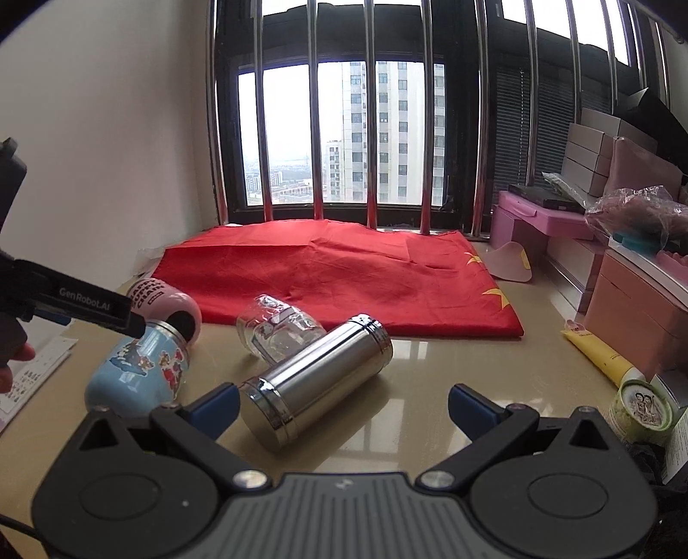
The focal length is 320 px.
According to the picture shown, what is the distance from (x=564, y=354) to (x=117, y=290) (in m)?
0.790

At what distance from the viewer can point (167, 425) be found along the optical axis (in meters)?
0.073

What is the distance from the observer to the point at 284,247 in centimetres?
54.6

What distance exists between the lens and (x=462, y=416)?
0.113 metres

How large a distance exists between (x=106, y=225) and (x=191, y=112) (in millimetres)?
441

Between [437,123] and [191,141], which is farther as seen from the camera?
[191,141]

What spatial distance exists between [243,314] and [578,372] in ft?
1.312

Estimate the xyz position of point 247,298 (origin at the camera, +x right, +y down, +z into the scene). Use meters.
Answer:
(-0.148, -0.019, 0.470)

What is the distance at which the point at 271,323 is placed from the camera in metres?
0.310

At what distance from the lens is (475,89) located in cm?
57.3

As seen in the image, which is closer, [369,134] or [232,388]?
[232,388]

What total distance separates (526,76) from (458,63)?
0.190 m

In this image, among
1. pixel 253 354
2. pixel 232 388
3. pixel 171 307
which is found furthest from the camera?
pixel 253 354

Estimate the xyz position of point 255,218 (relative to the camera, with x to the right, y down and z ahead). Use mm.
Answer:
(-250, -258, 844)

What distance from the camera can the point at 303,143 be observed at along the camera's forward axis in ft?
2.295

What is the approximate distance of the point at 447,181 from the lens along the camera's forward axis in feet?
2.474

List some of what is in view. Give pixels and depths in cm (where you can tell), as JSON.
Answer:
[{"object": "steel cup", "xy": [318, 379], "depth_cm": 25.4}, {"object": "small tin", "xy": [641, 406]}, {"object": "yellow tube", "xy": [598, 357], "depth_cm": 30.4}]

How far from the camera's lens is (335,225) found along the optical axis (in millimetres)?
682
